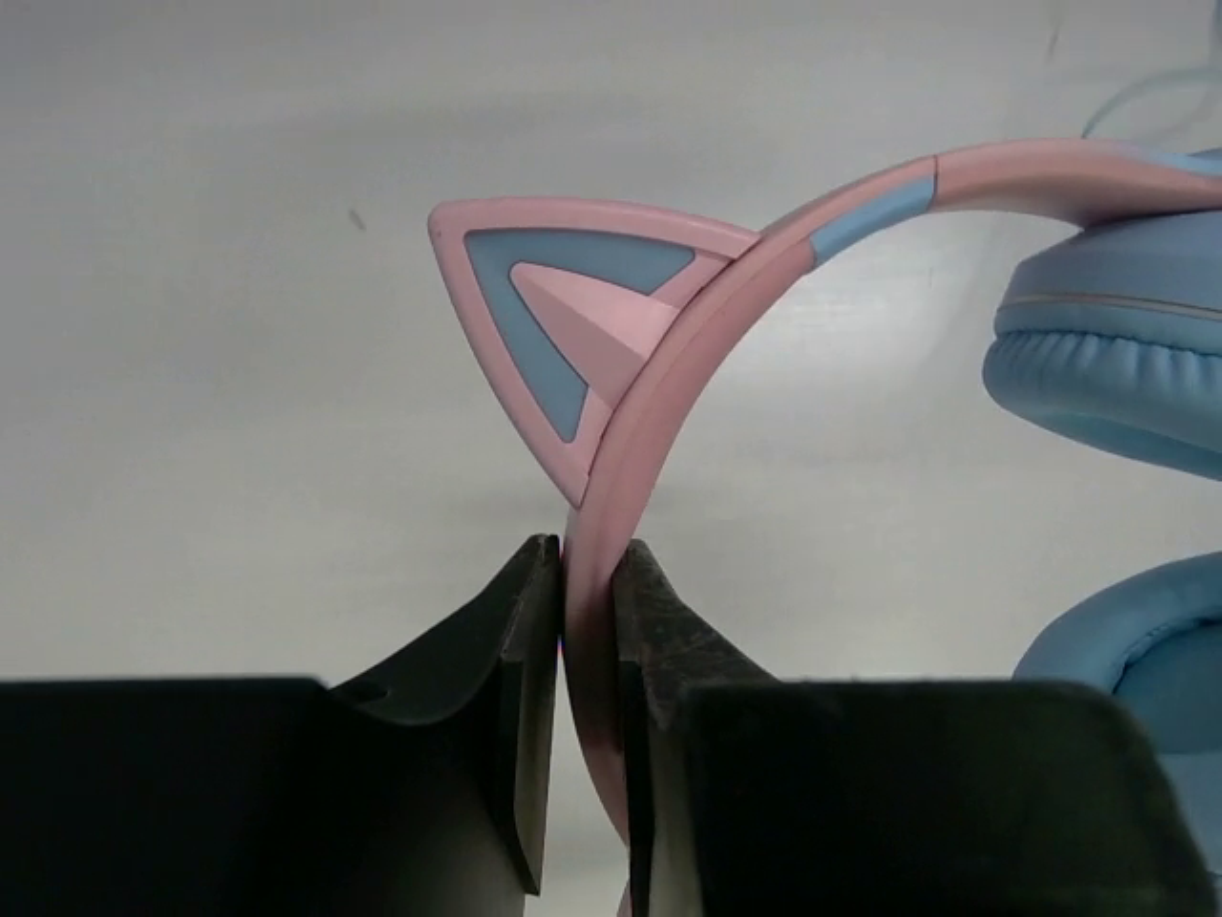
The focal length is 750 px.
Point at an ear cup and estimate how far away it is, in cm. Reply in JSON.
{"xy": [1104, 354], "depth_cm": 12.8}
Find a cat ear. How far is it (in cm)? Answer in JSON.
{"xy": [566, 287], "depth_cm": 12.3}
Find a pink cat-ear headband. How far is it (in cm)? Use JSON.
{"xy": [604, 310], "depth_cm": 12.4}
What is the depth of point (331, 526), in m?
0.35
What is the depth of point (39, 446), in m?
0.34
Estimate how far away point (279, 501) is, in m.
0.35
